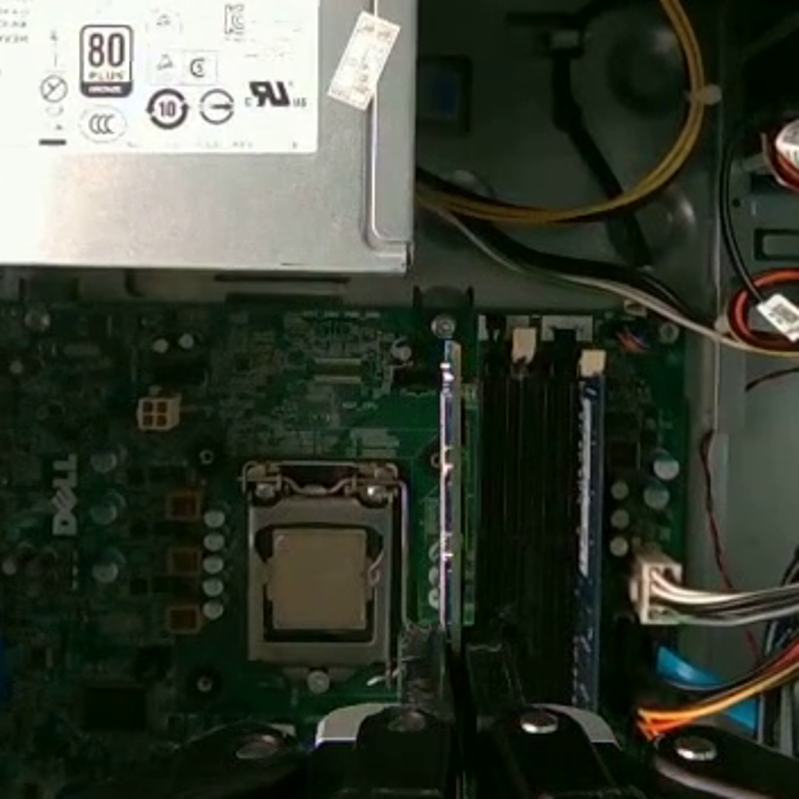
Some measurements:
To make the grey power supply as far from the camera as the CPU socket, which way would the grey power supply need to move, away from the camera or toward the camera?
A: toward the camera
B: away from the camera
B: away from the camera
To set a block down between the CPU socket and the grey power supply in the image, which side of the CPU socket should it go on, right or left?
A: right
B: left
B: left
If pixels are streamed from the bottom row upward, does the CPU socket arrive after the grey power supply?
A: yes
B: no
B: no
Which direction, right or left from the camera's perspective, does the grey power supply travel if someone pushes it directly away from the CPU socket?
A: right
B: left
B: left
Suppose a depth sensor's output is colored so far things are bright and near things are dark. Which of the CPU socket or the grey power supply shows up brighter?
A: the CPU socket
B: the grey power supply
A: the CPU socket
